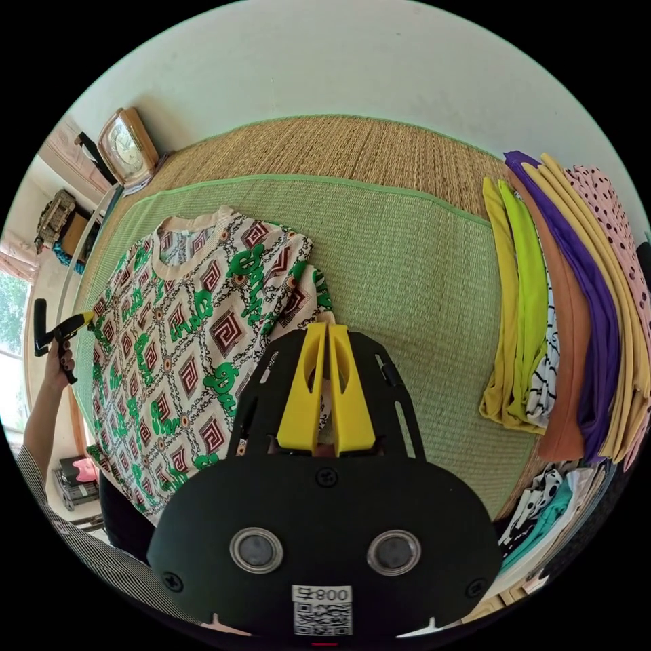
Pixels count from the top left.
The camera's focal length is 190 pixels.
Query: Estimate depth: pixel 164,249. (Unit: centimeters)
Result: 25.6 cm
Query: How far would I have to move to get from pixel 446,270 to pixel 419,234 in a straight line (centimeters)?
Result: 5.3 cm
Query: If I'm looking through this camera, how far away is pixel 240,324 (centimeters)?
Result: 20.8 cm
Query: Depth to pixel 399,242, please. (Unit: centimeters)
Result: 19.4 cm
